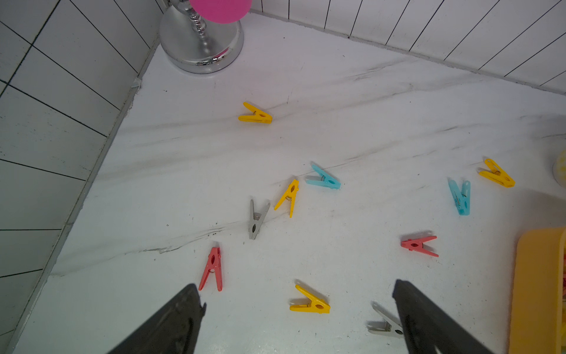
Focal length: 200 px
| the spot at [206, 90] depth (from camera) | 354 mm |
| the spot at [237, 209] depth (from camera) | 311 mm |
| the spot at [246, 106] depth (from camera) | 344 mm |
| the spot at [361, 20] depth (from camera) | 387 mm |
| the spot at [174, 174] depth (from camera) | 317 mm |
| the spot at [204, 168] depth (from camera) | 322 mm |
